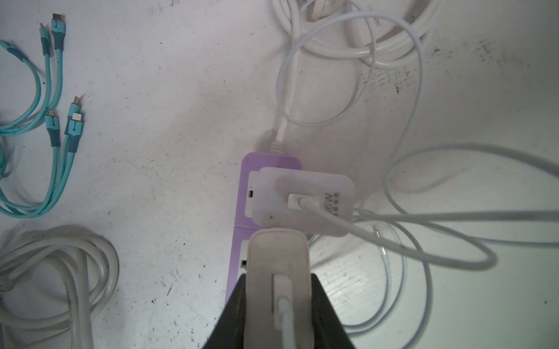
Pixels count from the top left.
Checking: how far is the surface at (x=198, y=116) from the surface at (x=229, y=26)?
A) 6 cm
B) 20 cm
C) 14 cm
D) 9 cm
D)
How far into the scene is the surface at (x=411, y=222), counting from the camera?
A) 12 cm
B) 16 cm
B)
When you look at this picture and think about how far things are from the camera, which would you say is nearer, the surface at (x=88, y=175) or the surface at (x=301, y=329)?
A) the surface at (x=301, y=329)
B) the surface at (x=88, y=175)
A)
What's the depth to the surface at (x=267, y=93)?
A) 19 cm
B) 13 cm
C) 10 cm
A)
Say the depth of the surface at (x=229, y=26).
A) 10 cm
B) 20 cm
B)
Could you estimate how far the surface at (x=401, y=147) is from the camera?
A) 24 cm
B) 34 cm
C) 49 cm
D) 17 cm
D)
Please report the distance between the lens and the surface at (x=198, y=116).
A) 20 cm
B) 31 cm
A)
